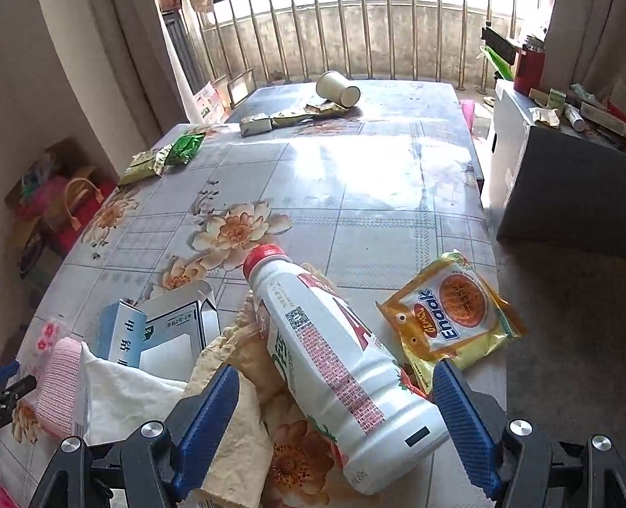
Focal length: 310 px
[request] How far does point (214, 481) lie from the point of view of this shot? No need to be exact.
[reply] 14 centimetres.
[request] Along the viewing direction, how far away is point (109, 151)? No need to be exact.
[reply] 101 centimetres.
[request] Does the gap between the lens and point (450, 67) exceed 71 centimetres?
[reply] Yes.
[request] Point (214, 481) to point (201, 41), how far? No need to be exact.
[reply] 260 centimetres.
[request] distance camera point (255, 364)
No need to be exact.
[reply] 22 centimetres.
